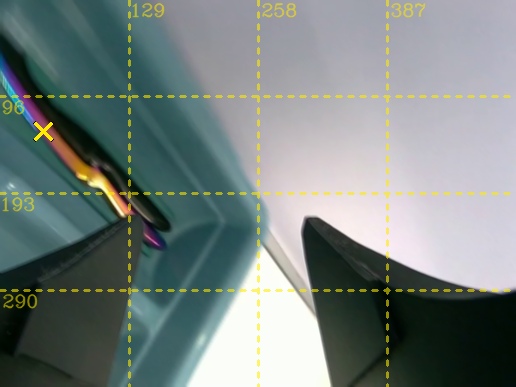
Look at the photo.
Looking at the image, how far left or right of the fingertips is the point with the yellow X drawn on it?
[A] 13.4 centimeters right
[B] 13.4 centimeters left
[B] 13.4 centimeters left
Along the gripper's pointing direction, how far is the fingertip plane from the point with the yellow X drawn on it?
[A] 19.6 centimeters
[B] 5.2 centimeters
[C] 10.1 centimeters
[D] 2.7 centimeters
[C] 10.1 centimeters
